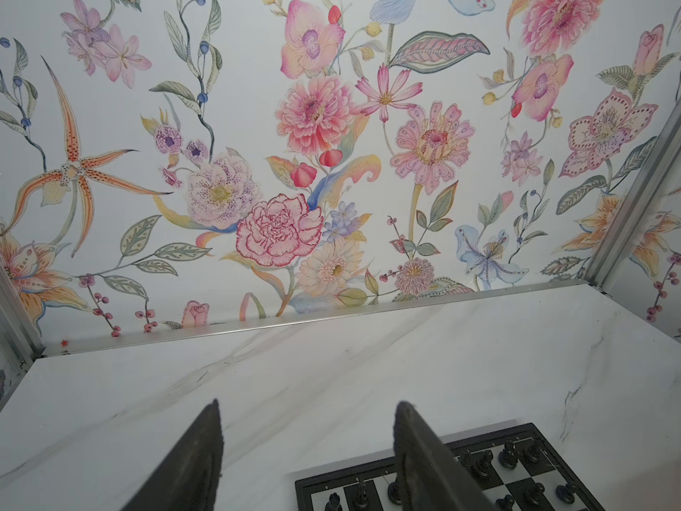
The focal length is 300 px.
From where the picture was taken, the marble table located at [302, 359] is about 19.8 inches away.
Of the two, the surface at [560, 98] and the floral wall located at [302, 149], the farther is the surface at [560, 98].
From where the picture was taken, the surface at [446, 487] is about 2.6 inches away.
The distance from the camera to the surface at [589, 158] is 25.7 inches.
